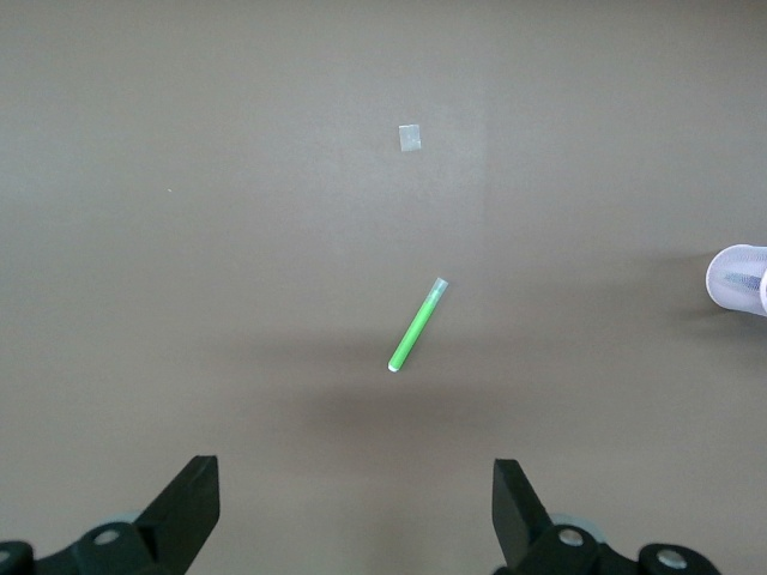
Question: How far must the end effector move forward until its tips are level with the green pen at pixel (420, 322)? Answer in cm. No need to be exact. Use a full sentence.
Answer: The fingertips would draw even with the green pen at pixel (420, 322) after a forward move of 42 centimeters.

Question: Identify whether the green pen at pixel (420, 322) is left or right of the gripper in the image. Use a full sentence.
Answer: Relative to the end effector, the green pen at pixel (420, 322) falls on the right.

